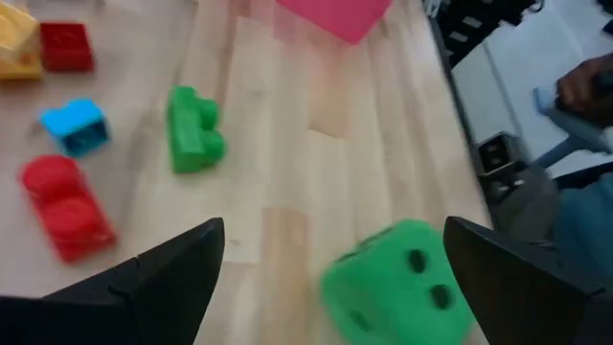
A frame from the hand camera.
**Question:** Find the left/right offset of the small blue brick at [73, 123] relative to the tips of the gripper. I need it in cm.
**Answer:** left by 16.5

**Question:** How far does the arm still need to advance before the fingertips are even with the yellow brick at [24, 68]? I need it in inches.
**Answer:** 5.2

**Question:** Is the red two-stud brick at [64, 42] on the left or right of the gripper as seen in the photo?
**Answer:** left

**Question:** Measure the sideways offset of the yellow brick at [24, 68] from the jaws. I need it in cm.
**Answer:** left by 21.2

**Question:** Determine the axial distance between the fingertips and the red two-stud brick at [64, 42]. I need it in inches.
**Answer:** 6.3

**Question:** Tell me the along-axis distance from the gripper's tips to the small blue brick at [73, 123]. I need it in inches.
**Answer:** 4.1

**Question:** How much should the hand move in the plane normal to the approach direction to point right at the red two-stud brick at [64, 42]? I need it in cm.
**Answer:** left by 19.8, up by 7.1

